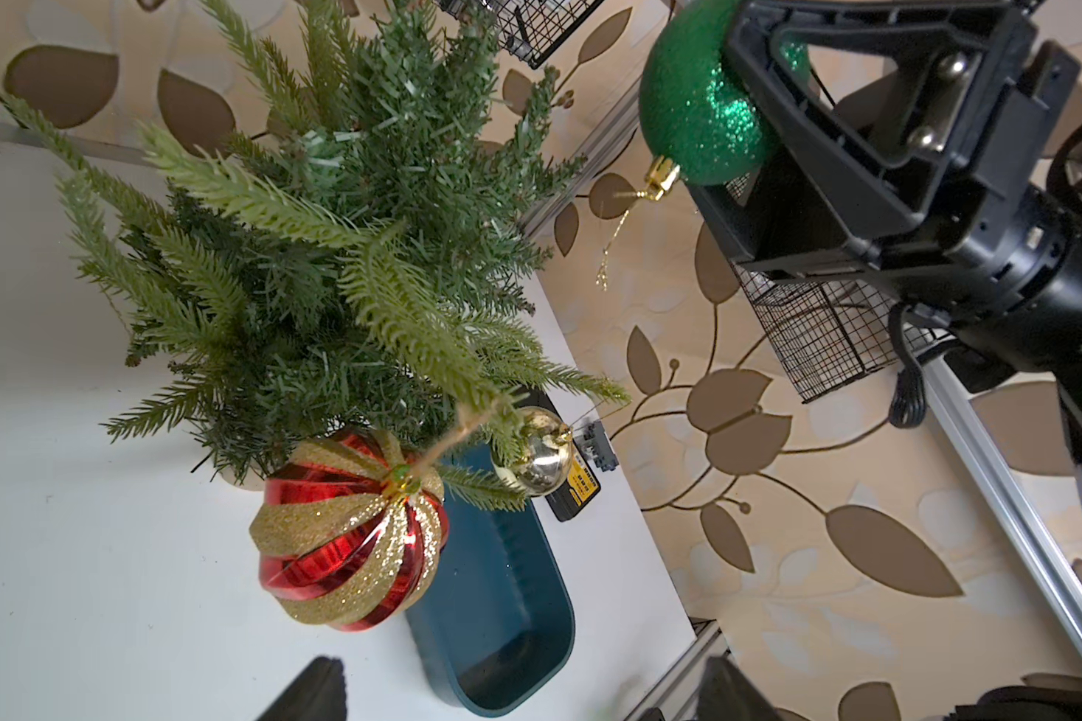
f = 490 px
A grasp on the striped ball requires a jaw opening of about 7 cm.
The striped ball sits 17 cm from the camera.
